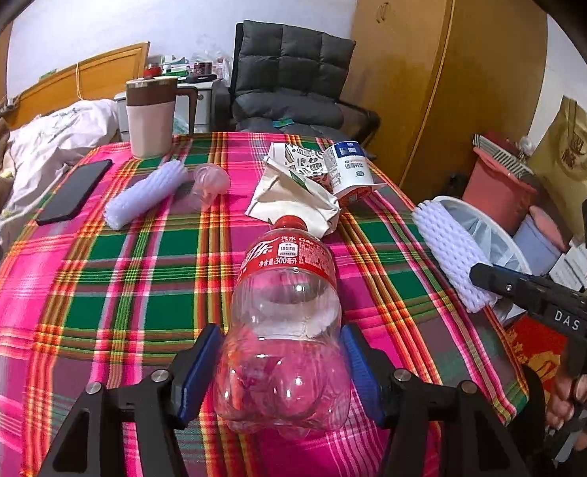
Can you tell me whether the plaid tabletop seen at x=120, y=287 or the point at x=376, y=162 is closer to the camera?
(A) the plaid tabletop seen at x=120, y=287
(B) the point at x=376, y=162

A

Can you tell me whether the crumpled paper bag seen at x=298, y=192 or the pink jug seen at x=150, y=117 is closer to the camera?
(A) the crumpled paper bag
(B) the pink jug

A

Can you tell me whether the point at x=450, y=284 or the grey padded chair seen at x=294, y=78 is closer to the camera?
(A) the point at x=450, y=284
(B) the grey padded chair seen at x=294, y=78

A

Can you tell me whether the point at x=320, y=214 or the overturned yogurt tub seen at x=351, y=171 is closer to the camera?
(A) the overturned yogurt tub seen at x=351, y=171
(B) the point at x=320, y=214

B

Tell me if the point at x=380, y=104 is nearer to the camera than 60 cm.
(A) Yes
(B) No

B

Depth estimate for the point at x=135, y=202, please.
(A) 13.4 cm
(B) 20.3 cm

B

